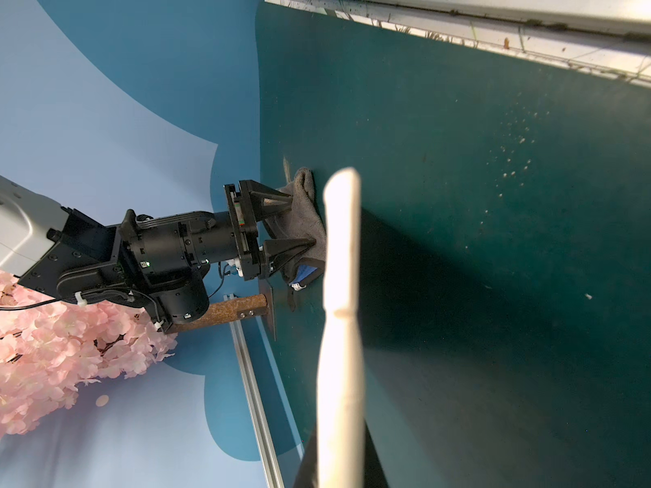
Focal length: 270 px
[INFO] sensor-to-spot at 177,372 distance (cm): 66.4
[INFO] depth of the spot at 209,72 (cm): 50.4
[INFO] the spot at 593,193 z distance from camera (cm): 10.9
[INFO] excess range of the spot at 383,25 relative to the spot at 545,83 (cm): 9.2
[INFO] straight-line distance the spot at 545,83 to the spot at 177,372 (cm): 79.4
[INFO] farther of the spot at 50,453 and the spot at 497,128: spot at 50,453
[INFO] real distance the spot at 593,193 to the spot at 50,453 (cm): 83.0
